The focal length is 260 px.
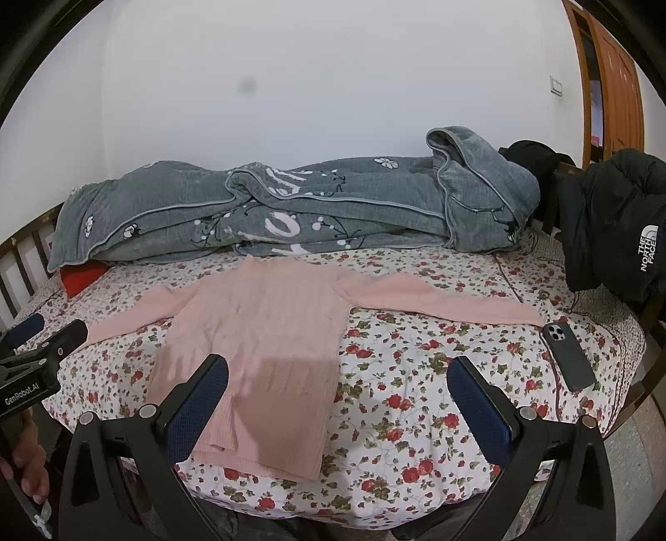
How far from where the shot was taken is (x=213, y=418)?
0.28 metres

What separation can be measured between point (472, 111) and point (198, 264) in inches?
45.48

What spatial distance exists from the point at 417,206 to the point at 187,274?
0.67 meters

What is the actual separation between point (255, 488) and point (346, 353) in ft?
0.78

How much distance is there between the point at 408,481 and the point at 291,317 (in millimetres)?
331

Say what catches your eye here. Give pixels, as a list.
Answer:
- black jacket (615, 225)
- dark phone (568, 354)

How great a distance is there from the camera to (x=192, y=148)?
834mm

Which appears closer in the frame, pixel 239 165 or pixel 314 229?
pixel 314 229

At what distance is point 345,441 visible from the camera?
271 millimetres

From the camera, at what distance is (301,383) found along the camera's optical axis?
329 millimetres

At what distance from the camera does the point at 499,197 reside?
57.6 centimetres

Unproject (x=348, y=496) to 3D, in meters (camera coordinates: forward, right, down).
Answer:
(0.227, 0.012, 0.250)

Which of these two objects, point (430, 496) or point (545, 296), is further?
point (545, 296)

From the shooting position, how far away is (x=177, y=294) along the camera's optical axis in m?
0.55

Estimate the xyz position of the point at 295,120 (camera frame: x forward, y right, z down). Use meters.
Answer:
(0.811, -0.161, -0.611)

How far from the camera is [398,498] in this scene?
217 mm

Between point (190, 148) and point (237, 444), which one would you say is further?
point (190, 148)

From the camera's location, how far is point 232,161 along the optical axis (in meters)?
0.88
